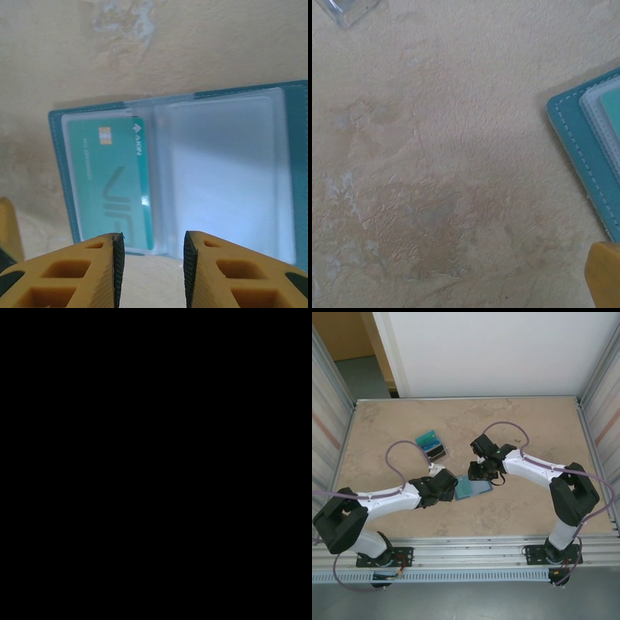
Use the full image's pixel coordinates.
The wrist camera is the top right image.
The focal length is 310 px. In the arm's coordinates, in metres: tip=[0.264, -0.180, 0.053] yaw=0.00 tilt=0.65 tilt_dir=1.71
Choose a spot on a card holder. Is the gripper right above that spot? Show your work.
Card holder: at (569, 131)
Where the gripper would land: (440, 243)
Gap right in the picture ~ 0.054 m
Gap up in the picture ~ 0.047 m
Picture right, in the arm's axes = (cos(yaw), sin(yaw)) = (cos(0.00), sin(0.00)) = (1.000, 0.000)
Picture up, in the arm's axes = (-sin(yaw), cos(yaw)) = (0.000, 1.000)
Move = gap right * picture right + gap up * picture up = 0.054 * (1.000, 0.000) + 0.047 * (0.000, 1.000) = (0.054, 0.047) m
New position = tip + move = (0.264, -0.180) + (0.054, 0.047) = (0.318, -0.133) m
Distance to move = sqrt(0.054**2 + 0.047**2) = 0.072 m
Lined up (within 0.02 m)? 0.072 >= 0.02, so no
